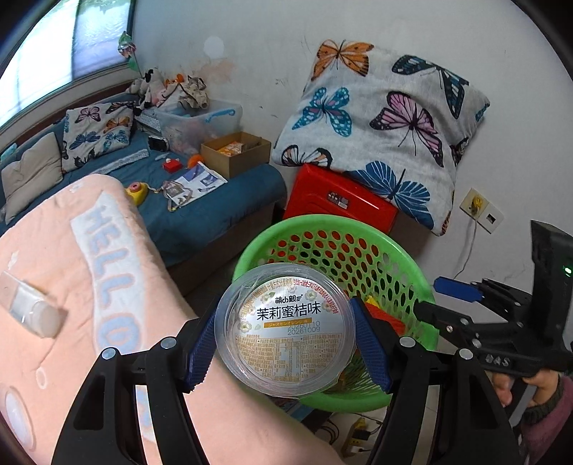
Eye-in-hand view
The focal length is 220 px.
> How long would a straight line from the surface at (321, 310) to the surface at (388, 201) be? Roughly is fine.
46 cm
> If I'm looking through this camera, how far away is the surface at (415, 308)? Roughly is fine.
16 cm
> Distance, the surface at (295, 89) to the surface at (182, 93)? Roughly is fine.
75 cm
> Report the depth value at the surface at (273, 304). Roughly is fine.
11 cm
> Estimate the distance between the camera and the surface at (321, 310). Roughly is fine.
10 cm
> Determine whether the surface at (251, 250) or the surface at (182, 93) is closer to the camera.
the surface at (251, 250)
